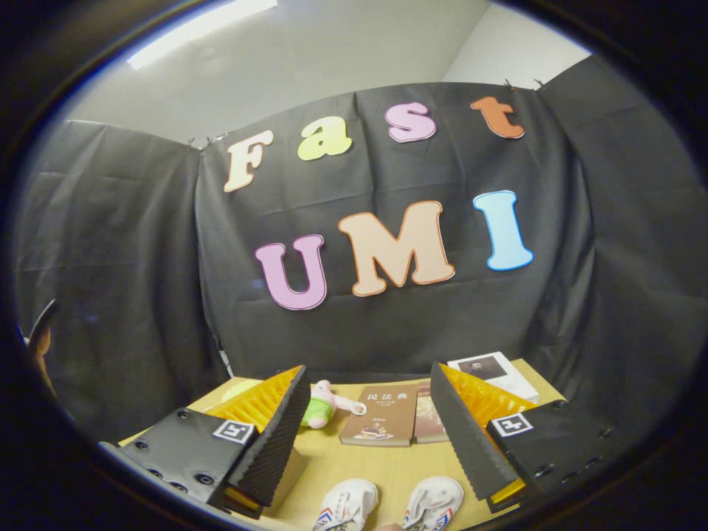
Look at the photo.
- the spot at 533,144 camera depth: 0.727m
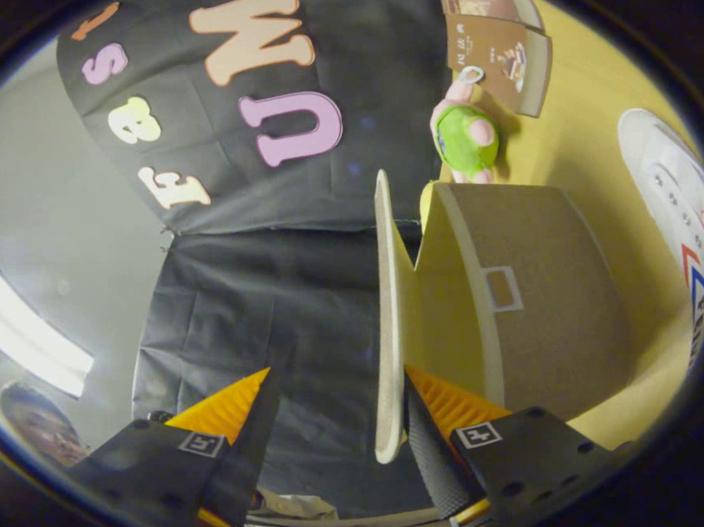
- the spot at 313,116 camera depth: 0.729m
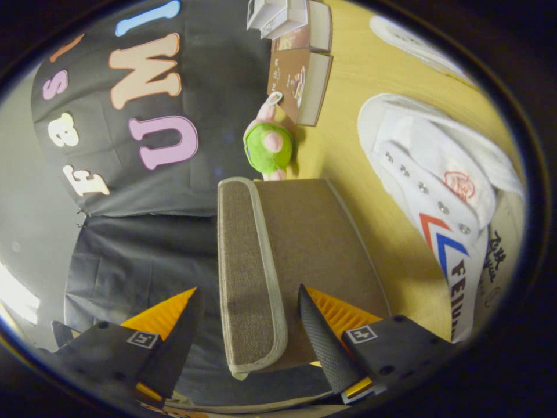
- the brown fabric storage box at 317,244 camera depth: 0.203m
